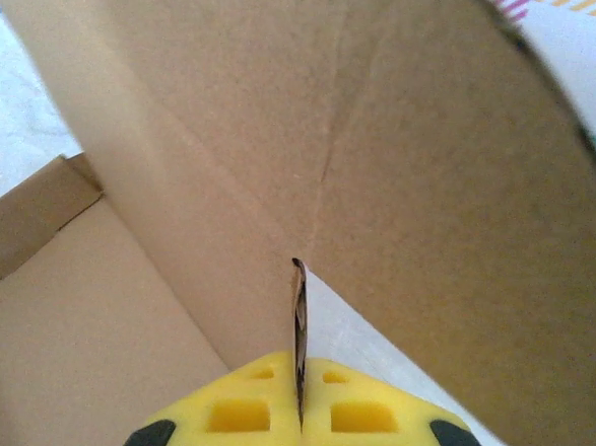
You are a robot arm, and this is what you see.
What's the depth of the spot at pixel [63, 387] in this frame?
Approx. 27.9 centimetres
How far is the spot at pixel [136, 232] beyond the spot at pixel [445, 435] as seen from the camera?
Approx. 25.3 centimetres
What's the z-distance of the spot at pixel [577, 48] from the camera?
Approx. 29.1 centimetres
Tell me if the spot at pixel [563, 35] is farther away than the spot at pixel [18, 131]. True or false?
False
